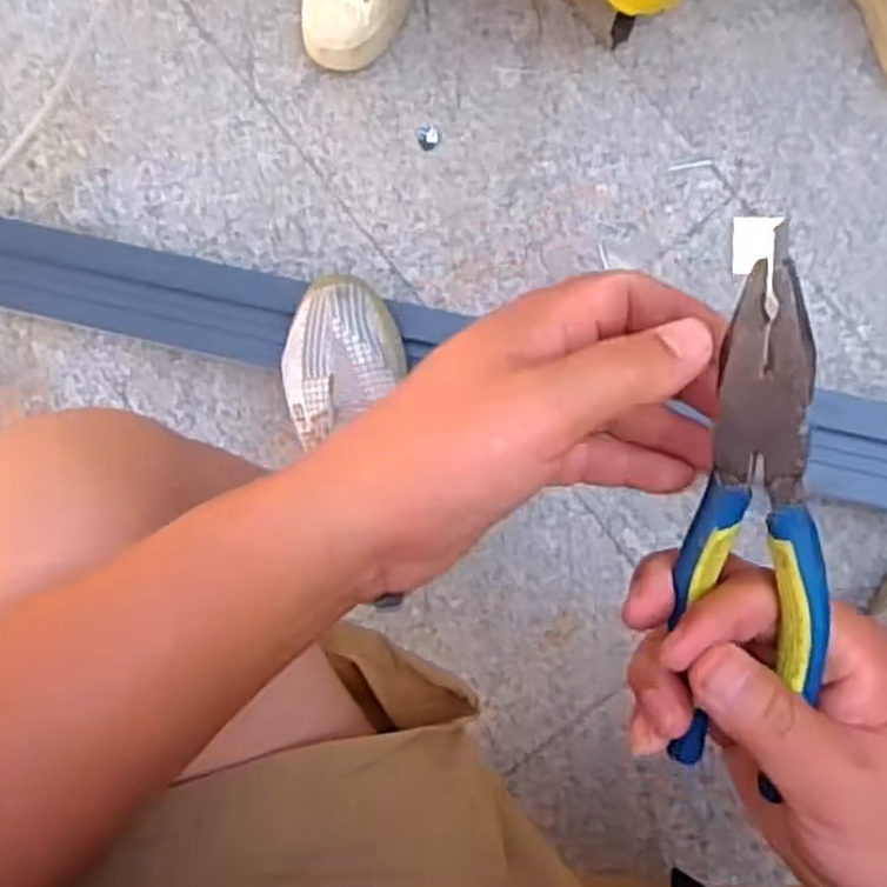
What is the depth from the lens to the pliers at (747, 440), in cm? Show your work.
Edges: (788, 255), (788, 687)
Real size across the view: about 14.9 cm
Size in pixels = 687 - 255 = 432 px
Focal length: about 930 px
Distance = focal length * real size / size in pixels = 930 * 14.9 / 432 = 32.1 cm
